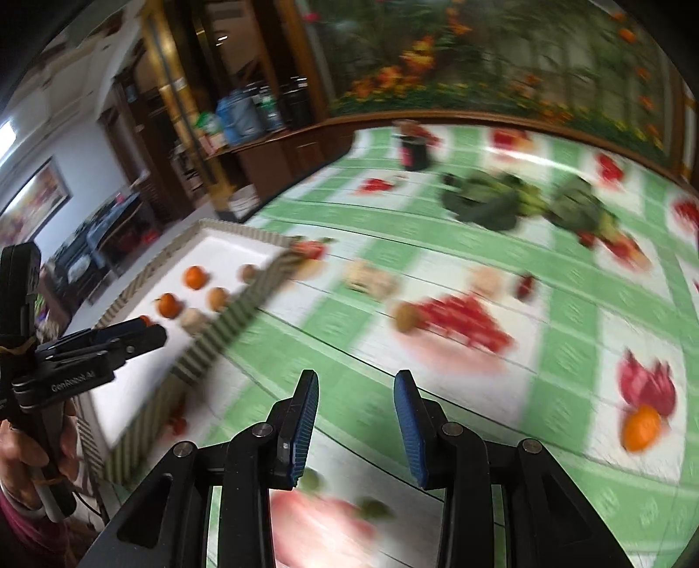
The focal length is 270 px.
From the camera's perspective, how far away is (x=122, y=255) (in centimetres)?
271.7

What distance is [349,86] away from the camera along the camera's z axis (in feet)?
3.385

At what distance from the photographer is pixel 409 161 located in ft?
1.323

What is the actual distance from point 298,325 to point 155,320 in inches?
8.57

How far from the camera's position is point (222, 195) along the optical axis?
1.955 metres

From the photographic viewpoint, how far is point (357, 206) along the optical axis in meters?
0.365

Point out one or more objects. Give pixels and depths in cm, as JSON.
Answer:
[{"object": "green checked tablecloth", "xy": [568, 358], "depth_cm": 15.6}, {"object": "brown fruit", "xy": [406, 317], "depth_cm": 20.7}, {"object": "small red fruit", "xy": [527, 284], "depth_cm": 19.0}]

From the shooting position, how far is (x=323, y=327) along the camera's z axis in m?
0.233

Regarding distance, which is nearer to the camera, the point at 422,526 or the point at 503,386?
the point at 422,526

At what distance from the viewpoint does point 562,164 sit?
1.005 feet

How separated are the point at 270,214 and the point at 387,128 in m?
0.334

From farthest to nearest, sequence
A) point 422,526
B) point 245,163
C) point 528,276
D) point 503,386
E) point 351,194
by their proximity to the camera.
point 245,163, point 351,194, point 528,276, point 503,386, point 422,526

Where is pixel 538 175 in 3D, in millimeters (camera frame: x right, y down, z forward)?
(320, -232, 335)

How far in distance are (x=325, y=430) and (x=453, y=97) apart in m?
1.305

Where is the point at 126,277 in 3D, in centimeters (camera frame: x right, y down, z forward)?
(-273.5, -40.7, 242.1)

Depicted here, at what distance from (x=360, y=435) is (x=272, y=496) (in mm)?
74

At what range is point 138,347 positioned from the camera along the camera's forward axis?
148 mm

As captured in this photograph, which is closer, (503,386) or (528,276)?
(503,386)
